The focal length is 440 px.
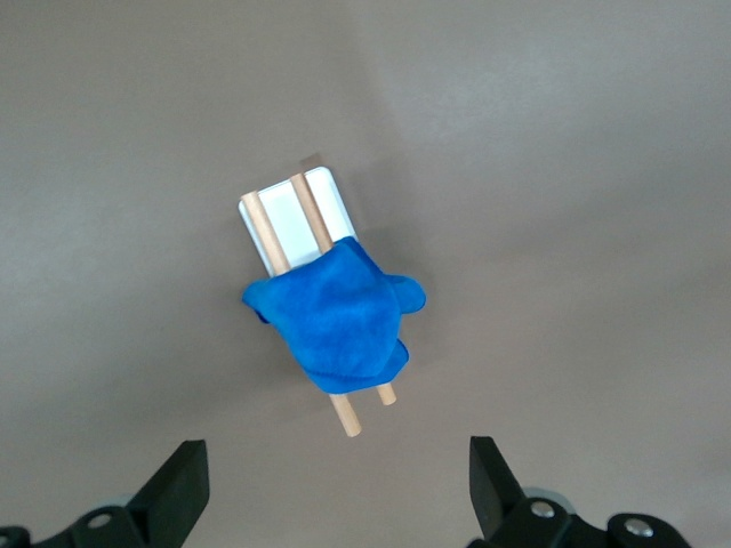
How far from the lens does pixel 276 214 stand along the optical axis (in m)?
0.487

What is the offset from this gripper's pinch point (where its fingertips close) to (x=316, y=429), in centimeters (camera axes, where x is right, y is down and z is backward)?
(-5.4, 12.6, -38.6)

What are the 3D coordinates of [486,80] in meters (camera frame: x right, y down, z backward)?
(0.129, -0.219, -0.485)

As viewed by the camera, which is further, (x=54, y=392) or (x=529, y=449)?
(x=529, y=449)

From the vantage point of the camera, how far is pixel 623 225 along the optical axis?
1.759 feet

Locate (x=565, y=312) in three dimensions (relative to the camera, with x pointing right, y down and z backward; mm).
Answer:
(246, 42, -552)

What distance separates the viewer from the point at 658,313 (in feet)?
1.857

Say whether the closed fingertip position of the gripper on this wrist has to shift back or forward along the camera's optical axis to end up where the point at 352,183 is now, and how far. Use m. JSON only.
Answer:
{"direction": "forward", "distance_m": 0.328}

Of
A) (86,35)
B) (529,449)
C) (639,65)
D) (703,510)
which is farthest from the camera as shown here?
(703,510)

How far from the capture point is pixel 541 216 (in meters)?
0.523

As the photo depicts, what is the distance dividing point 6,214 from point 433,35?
19.25 inches

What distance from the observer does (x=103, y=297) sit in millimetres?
489

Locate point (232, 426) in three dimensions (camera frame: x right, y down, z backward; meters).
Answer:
(-0.166, 0.180, -0.537)

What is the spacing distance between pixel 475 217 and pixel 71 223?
0.445m

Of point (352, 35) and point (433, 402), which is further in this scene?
point (433, 402)

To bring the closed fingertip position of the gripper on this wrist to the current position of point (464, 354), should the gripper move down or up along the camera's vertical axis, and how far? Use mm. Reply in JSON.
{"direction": "down", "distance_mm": 32}

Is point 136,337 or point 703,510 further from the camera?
point 703,510

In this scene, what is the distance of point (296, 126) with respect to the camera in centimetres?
47.4

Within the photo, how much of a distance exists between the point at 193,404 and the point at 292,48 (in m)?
0.417

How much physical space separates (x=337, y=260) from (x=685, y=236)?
0.453 metres

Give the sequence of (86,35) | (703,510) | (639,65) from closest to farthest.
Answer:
1. (86,35)
2. (639,65)
3. (703,510)

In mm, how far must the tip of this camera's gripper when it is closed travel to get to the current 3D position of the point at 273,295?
225

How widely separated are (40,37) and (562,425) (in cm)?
74.0

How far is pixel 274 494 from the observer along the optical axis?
0.562 m

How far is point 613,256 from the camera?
54.3 cm

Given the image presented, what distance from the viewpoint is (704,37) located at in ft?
1.639

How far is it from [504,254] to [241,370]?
1.121 feet
